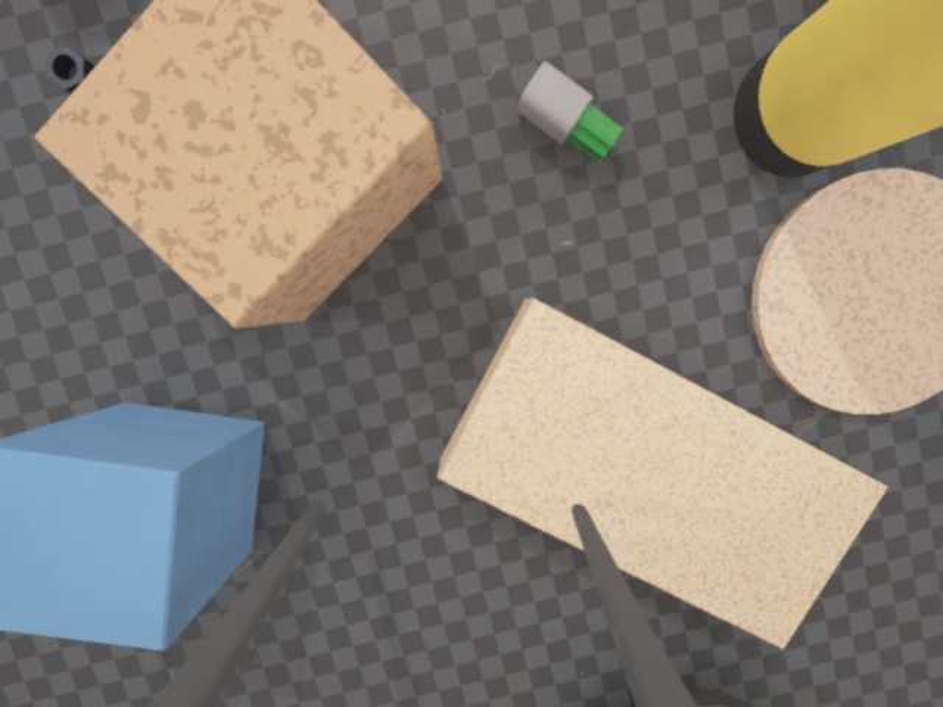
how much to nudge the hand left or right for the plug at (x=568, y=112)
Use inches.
right: 1.6
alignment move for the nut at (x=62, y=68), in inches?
left: 5.5 and up: 5.8
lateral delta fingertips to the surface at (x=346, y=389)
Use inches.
left: 1.7
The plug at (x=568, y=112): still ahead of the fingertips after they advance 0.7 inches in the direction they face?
yes
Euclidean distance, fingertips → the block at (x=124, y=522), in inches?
3.7
